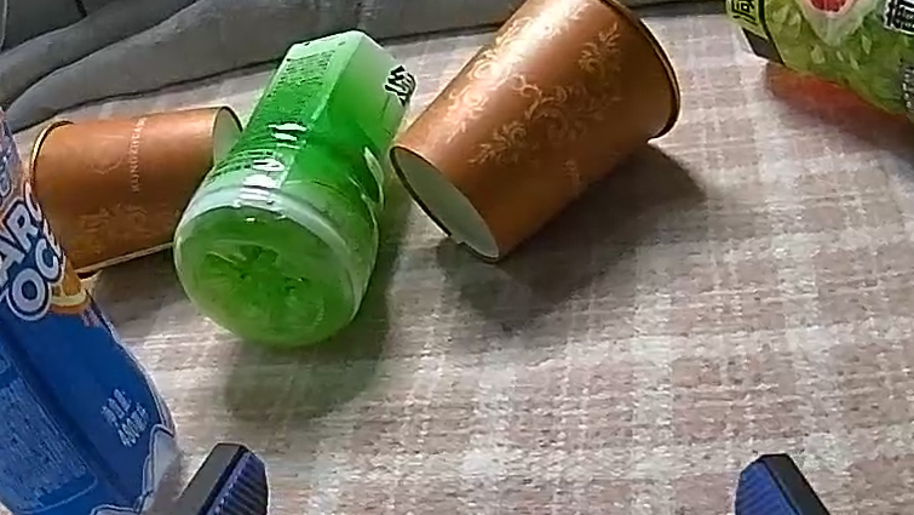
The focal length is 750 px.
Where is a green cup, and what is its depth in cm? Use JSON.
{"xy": [295, 202], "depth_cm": 21.7}
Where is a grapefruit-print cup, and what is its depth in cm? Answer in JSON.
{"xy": [872, 16], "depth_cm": 22.0}
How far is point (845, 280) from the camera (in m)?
0.218
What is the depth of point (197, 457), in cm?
22.7
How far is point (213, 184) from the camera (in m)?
0.221
